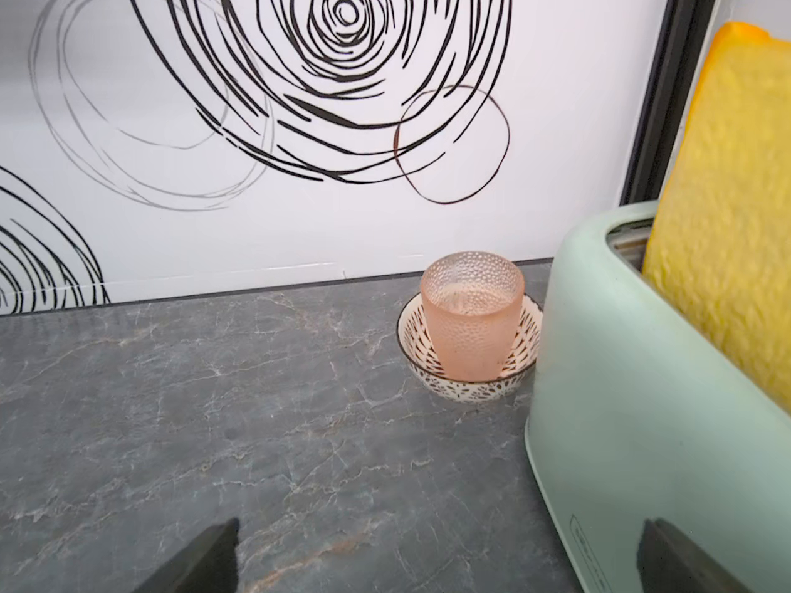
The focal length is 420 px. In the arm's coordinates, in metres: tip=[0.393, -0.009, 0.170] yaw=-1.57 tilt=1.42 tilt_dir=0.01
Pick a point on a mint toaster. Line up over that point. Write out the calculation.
Mint toaster: pixel (665, 451)
Spot straight below the gripper: below the image
Gap right in the image ≈ 0.072 m
Gap up in the image ≈ 0.040 m
Image right, in the arm's axes = (cos(yaw), sin(yaw)) = (cos(-1.57), sin(-1.57)) = (0.001, -1.000)
Image up, in the arm's axes = (-sin(yaw), cos(yaw)) = (1.000, 0.001)
Move = gap right × image right + gap up × image up = 0.072 × (0.001, -1.000) + 0.040 × (1.000, 0.001) = (0.040, -0.072) m
Target = tip + move = (0.393, -0.009) + (0.040, -0.072) = (0.433, -0.081) m
Distance to move = √(0.040² + (-0.072)²) = 0.082 m
Already lined up (within 0.02 m)? 0.082 ≥ 0.02, so no
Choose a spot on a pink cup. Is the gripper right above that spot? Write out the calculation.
Pink cup: pixel (471, 319)
Spot straight below the gripper: below the image
Gap right in the image ≈ 0.012 m
Gap up in the image ≈ 0.168 m
Image right, in the arm's axes = (cos(yaw), sin(yaw)) = (cos(-1.57), sin(-1.57)) = (0.001, -1.000)
Image up, in the arm's axes = (-sin(yaw), cos(yaw)) = (1.000, 0.001)
Move = gap right × image right + gap up × image up = 0.012 × (0.001, -1.000) + 0.168 × (1.000, 0.001) = (0.168, -0.012) m
Target = tip + move = (0.393, -0.009) + (0.168, -0.012) = (0.561, -0.021) m
Distance to move = √(0.168² + (-0.012)²) = 0.168 m
Lined up (within 0.02 m)? 0.168 ≥ 0.02, so no
